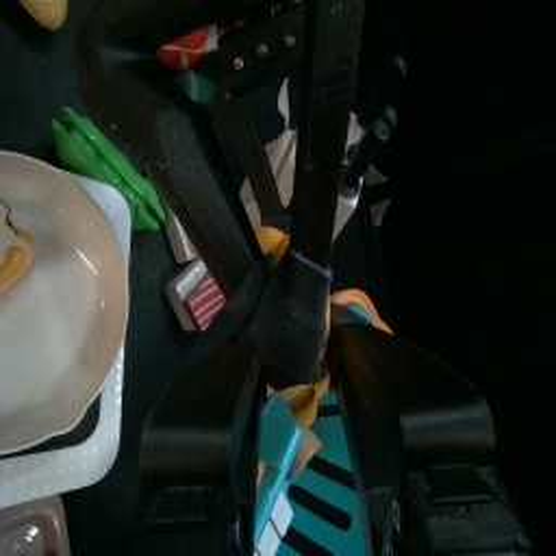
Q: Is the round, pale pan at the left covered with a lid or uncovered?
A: Uncovered
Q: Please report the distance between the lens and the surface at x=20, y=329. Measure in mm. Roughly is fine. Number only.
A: 197
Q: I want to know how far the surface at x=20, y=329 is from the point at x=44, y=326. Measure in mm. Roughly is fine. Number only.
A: 12
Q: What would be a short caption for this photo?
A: Robot gripper above toy kitchen items
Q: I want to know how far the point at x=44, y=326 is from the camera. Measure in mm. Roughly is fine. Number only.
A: 205
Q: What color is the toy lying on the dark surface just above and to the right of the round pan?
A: Bright green
